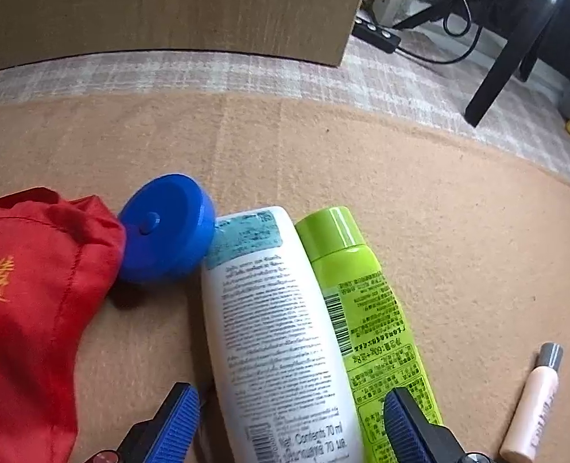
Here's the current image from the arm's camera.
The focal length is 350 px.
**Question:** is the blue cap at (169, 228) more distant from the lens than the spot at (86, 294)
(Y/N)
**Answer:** Y

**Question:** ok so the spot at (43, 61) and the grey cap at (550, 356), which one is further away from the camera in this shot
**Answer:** spot at (43, 61)

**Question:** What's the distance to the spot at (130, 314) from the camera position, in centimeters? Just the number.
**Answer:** 14

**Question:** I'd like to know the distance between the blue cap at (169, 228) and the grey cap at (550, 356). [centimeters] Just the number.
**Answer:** 21

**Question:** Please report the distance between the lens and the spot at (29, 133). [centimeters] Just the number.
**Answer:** 18

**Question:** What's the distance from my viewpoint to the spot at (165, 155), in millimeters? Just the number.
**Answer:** 180

